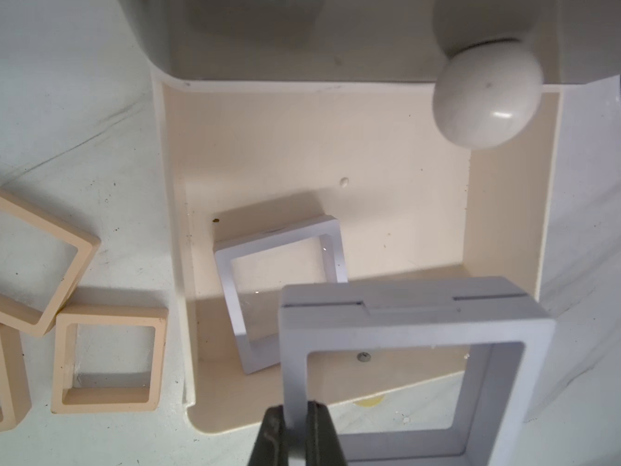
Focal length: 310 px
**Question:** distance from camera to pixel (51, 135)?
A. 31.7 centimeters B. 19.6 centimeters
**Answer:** B

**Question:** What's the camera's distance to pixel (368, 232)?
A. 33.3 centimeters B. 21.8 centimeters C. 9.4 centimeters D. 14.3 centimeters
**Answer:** B

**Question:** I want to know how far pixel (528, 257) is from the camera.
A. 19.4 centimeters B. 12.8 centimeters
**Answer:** A

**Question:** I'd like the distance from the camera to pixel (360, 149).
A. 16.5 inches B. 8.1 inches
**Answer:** B

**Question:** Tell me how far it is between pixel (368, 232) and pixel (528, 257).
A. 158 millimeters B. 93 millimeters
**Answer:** B

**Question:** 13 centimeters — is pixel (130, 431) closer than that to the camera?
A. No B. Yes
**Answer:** A

